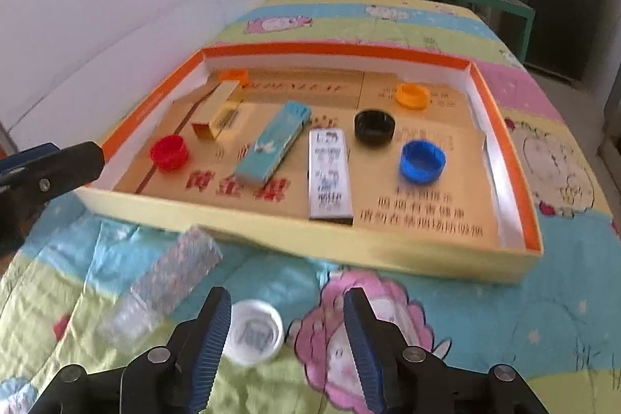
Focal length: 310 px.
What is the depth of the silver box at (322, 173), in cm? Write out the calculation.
Physical span ≈ 2.5 cm
Opposite edges: (307, 174), (349, 173)
Apparent span = √((349 − 307)² + (174 − 173)²) = 42 px
Distance from the camera = focal length × physical span ÷ apparent span = 310 × 2.5 ÷ 42 = 18.5 cm
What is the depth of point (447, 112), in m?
0.238
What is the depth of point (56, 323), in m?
0.153
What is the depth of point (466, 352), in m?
0.124
